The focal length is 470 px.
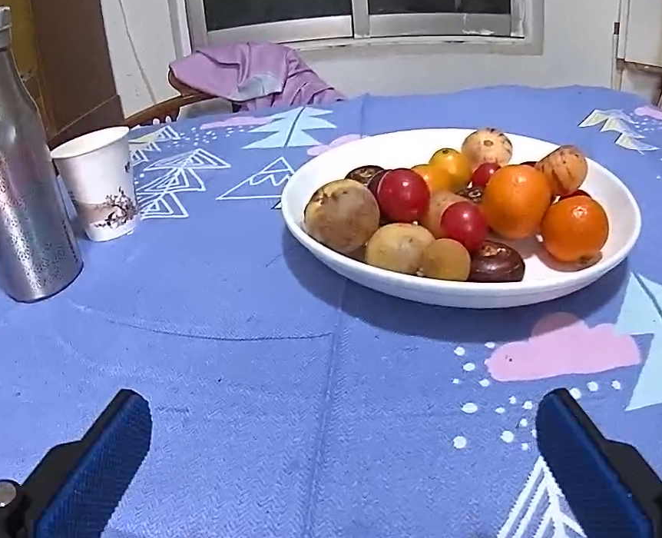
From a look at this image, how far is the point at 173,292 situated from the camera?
0.31 meters

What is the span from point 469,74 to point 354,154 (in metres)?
1.17

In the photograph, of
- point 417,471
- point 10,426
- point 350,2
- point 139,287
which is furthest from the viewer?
point 350,2

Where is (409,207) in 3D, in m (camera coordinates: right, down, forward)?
(0.045, -0.036, 0.268)

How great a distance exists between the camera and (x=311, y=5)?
138.1 centimetres

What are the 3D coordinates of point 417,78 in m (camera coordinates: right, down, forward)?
(0.268, -0.596, 1.376)

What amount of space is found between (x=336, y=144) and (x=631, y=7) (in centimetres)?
139.3

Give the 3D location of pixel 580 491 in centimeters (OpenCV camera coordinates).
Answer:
(5.2, 4.7, 8.0)

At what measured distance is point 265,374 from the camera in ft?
0.78

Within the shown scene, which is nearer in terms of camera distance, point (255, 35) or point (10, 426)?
point (10, 426)

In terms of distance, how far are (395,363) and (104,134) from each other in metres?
0.32

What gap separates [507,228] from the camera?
0.905ft

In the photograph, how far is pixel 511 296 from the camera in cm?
22.1

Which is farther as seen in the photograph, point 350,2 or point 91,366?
point 350,2

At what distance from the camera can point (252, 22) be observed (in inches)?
55.76

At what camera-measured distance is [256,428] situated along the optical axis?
20.9 cm

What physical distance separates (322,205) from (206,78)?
1003 mm

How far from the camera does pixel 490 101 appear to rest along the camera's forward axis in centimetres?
60.0

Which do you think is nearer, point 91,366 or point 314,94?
point 91,366

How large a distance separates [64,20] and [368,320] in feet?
4.09

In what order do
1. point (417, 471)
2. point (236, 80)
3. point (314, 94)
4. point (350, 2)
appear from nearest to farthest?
point (417, 471)
point (314, 94)
point (236, 80)
point (350, 2)

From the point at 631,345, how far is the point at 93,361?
312mm

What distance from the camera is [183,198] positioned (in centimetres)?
42.9
